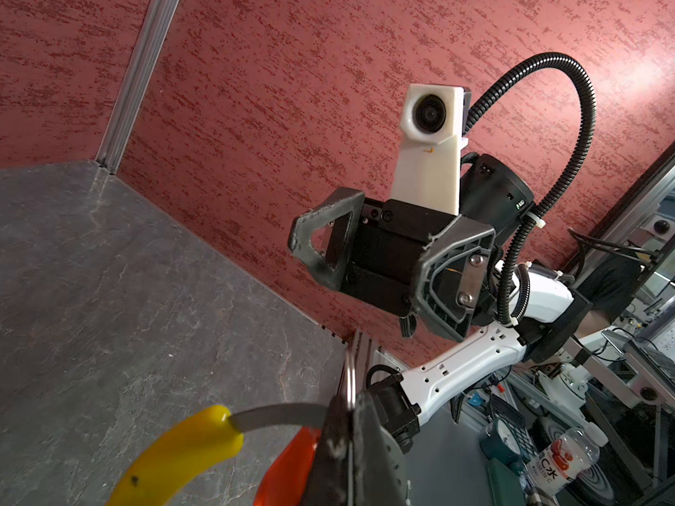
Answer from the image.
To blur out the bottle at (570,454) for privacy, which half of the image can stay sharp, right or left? left
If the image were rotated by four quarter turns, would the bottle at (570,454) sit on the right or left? right
